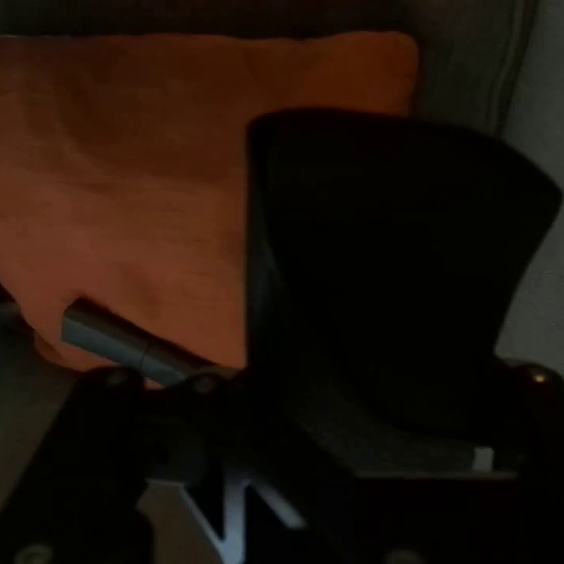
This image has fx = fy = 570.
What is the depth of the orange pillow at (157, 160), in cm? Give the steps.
Physical span: about 24.1 cm
Endpoints: (155, 334), (160, 34)
Apparent span = sqrt((160 - 155)^2 + (334 - 34)^2) = 300 px
Depth = focal length * physical span / apparent span = 570 * 24.1 / 300 = 45.8 cm
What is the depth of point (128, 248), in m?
0.446
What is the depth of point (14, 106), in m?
0.437
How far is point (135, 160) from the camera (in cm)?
41.6
